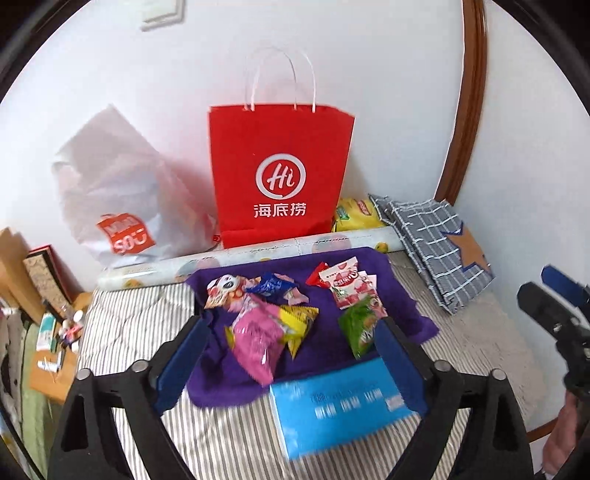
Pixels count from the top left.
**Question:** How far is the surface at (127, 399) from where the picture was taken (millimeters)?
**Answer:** About 47 millimeters from the camera.

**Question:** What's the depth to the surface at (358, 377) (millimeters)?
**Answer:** Close to 221 millimeters.

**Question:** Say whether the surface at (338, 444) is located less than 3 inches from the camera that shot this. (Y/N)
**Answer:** N

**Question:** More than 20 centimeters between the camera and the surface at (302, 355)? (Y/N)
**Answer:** Y

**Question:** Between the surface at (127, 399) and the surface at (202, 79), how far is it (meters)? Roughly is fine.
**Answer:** My estimate is 0.47 meters.

